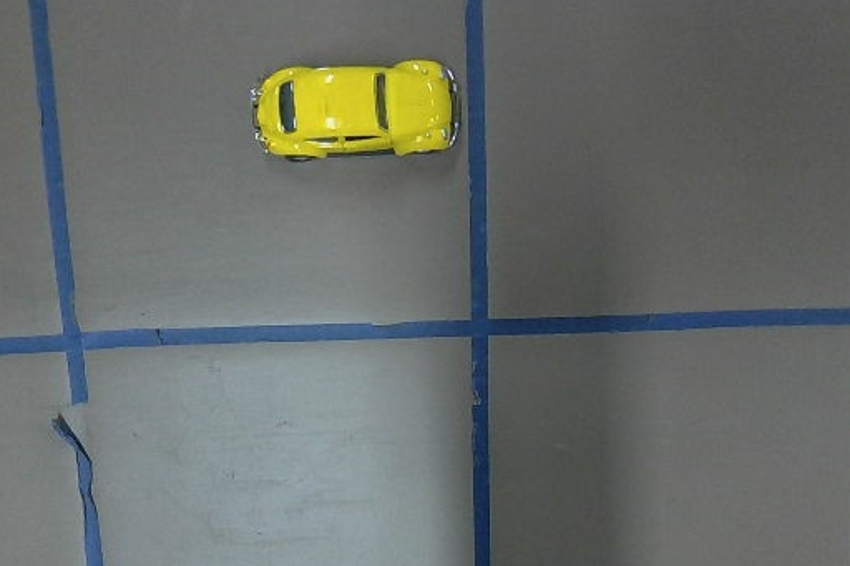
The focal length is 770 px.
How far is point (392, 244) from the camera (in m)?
0.45
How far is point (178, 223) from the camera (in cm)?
44.6
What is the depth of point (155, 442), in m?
0.47
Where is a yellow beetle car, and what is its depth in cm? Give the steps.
Location: (311, 113)
Endpoints: (253, 116), (459, 104)
Span in pixels = sqrt((459 - 253)^2 + (116 - 104)^2) = 206 px
Actual span ≈ 11.3 cm
Depth = focal length * actual span / span in pixels = 770 * 11.3 / 206 = 42.2 cm
